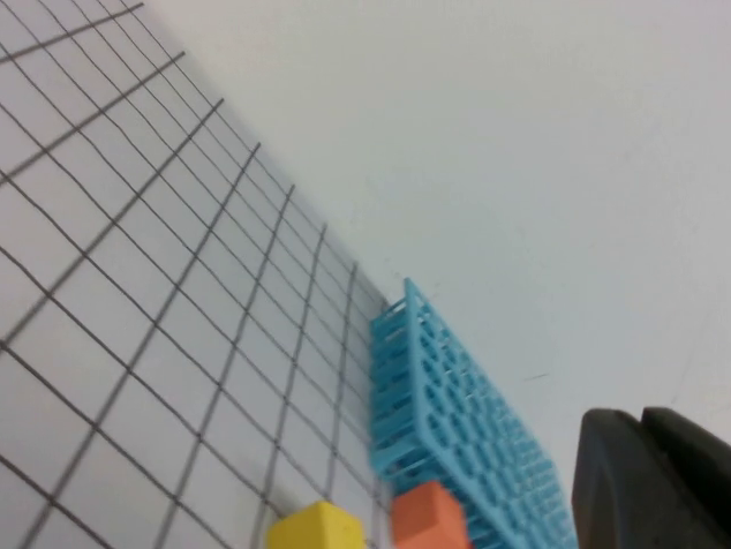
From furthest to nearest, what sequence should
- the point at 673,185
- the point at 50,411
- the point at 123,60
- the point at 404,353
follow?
1. the point at 673,185
2. the point at 404,353
3. the point at 123,60
4. the point at 50,411

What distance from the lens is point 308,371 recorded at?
0.464 m

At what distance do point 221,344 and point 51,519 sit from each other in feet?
0.531

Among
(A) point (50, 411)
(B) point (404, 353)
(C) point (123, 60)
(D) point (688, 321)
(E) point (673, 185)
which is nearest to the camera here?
(A) point (50, 411)

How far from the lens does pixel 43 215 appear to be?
32.3 centimetres

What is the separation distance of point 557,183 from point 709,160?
13.2 centimetres

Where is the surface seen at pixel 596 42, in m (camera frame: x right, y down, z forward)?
(0.190, -0.191, 0.581)

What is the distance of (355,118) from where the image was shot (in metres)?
0.617

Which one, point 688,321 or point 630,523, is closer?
point 630,523

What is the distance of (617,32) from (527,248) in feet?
0.663

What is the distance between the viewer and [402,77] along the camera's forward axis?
1.966 feet

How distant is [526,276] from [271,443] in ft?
1.243

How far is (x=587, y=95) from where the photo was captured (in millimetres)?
602

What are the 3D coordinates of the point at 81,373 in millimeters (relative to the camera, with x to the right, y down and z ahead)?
(-116, 40, 289)

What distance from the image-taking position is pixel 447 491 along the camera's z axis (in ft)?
1.555

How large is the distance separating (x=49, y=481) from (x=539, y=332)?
54.9 centimetres

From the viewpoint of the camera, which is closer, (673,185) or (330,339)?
(330,339)

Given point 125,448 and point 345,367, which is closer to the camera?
point 125,448

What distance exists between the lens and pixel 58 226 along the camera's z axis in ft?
1.077

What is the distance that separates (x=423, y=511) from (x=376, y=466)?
4.5 centimetres

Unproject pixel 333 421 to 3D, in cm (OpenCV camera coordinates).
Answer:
(-2.1, 9.6, 45.8)

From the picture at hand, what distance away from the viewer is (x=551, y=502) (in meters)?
0.634

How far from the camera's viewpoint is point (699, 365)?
0.728 m
